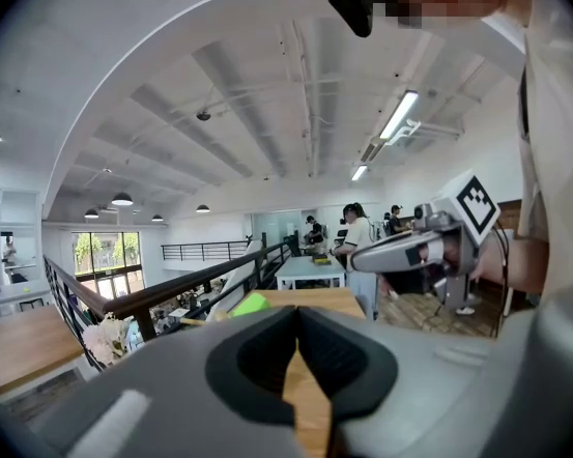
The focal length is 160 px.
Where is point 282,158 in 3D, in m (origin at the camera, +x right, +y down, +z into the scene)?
(-0.148, -2.340, 4.888)

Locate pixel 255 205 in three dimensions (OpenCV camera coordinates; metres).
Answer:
(-1.244, -0.933, 6.166)

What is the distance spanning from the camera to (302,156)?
188.60 inches

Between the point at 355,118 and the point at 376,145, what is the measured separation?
76.8 centimetres

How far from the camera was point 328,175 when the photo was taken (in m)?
5.911

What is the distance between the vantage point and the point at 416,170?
3470mm

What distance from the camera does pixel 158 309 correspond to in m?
6.001

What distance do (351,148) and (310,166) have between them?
1496mm

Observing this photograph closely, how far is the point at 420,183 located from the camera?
336.4 cm

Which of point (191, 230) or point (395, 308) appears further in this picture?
point (191, 230)

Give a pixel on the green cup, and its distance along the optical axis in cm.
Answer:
(251, 304), 30.0 cm

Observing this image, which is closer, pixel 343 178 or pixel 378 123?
pixel 378 123

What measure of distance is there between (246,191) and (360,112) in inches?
192.22

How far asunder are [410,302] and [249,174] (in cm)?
624.8

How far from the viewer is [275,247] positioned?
2719mm

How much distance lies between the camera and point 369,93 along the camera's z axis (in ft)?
6.549

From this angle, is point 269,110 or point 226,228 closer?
point 269,110

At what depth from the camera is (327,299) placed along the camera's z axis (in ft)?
3.245
